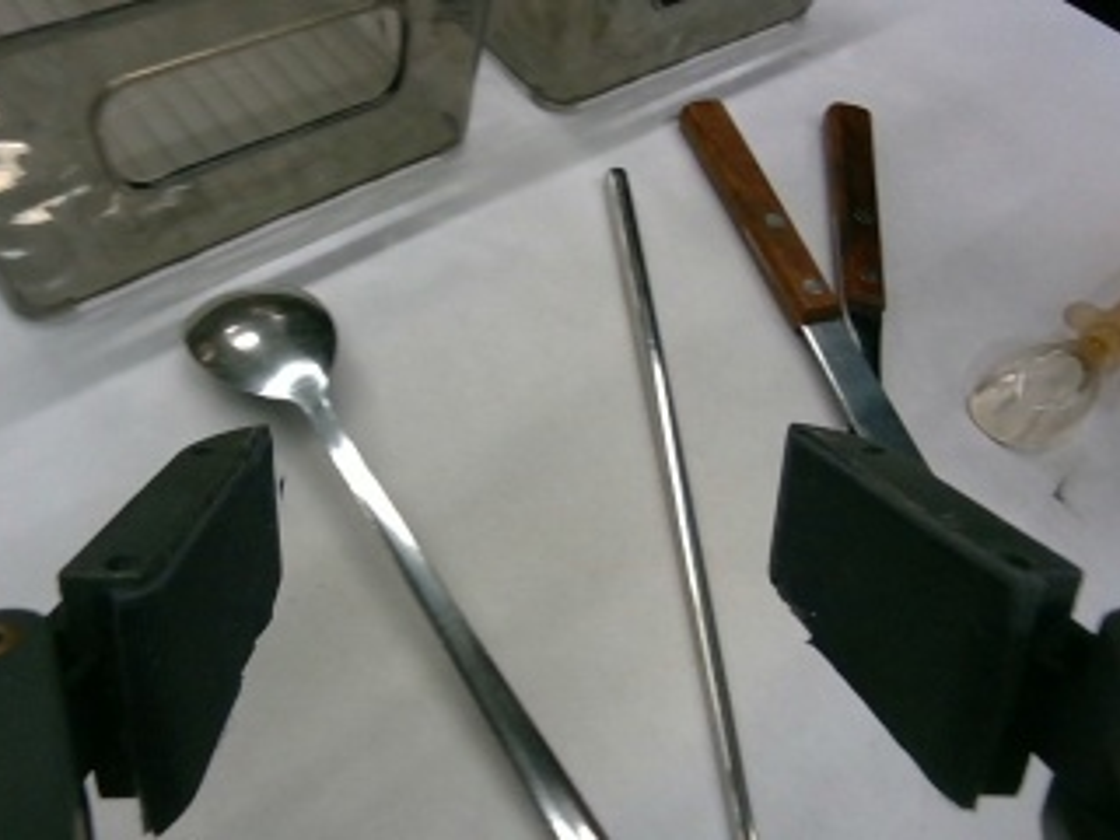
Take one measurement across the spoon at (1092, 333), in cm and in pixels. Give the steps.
True span: about 2.3 cm
Endpoints: (1071, 306), (1119, 367)
Apparent span = sqrt((1119 - 1071)^2 + (367 - 306)^2) = 78 px
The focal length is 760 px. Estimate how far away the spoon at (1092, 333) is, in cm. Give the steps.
Distance from the camera = focal length * true span / apparent span = 760 * 2.3 / 78 = 22.4 cm
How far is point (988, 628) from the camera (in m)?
0.07
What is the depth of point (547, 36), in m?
0.26
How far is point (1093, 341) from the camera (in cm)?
22.8
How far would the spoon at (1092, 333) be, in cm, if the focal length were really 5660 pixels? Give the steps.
Distance from the camera = focal length * true span / apparent span = 5660 * 2.3 / 78 = 166.9 cm
